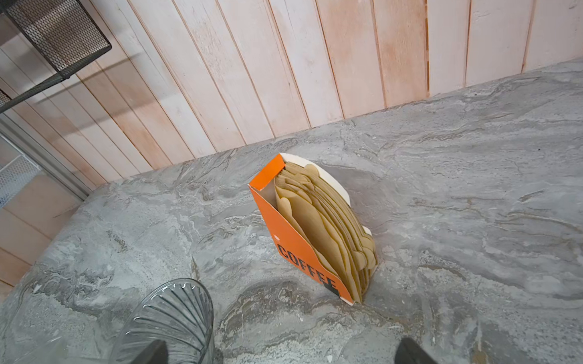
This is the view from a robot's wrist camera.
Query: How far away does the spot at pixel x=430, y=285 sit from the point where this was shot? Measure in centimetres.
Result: 26 centimetres
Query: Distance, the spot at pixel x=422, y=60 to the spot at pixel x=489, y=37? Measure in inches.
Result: 3 inches
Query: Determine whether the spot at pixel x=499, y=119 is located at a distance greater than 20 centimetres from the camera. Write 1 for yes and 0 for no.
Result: 1
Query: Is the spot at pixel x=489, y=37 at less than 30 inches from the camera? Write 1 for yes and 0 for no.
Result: 1
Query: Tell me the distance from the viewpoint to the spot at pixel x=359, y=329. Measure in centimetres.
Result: 25 centimetres
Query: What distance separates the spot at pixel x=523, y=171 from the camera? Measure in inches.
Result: 12 inches
